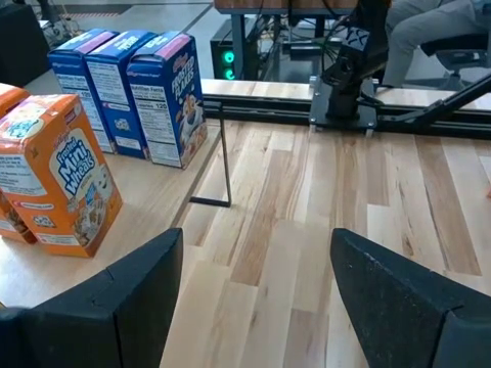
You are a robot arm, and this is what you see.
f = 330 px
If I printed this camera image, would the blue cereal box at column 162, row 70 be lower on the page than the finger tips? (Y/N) N
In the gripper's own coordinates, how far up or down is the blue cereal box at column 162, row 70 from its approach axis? up 5.3 centimeters
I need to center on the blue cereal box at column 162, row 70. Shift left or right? left
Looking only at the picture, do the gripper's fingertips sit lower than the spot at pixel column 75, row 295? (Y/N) N
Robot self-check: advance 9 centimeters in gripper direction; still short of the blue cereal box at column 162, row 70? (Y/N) Y
